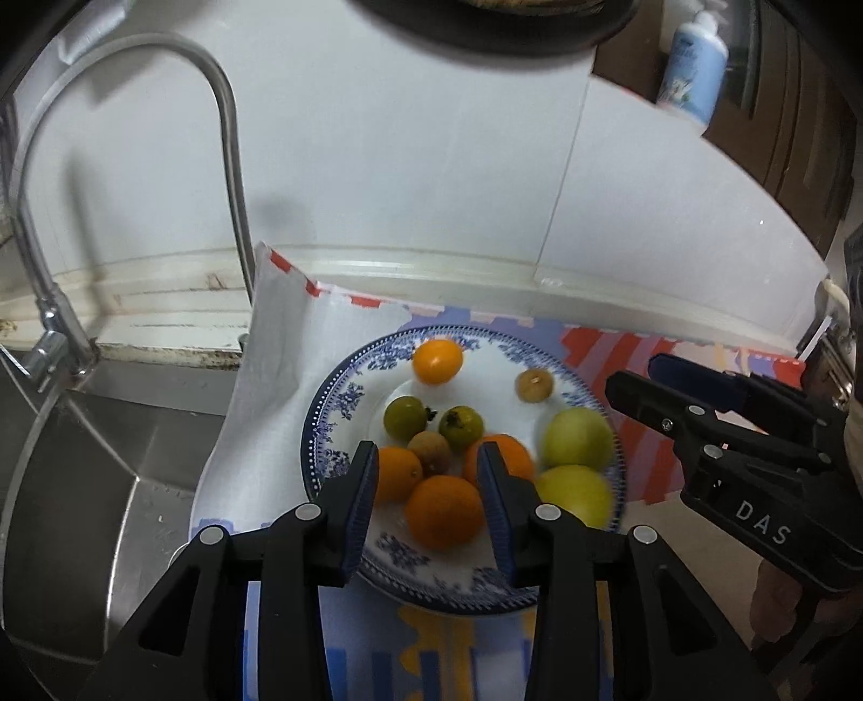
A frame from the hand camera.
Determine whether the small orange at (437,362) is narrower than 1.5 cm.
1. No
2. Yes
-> 1. No
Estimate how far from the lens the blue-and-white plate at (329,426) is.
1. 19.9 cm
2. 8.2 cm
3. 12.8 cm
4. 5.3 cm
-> 1. 19.9 cm
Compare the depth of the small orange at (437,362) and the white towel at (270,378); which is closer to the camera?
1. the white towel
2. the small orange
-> 1. the white towel
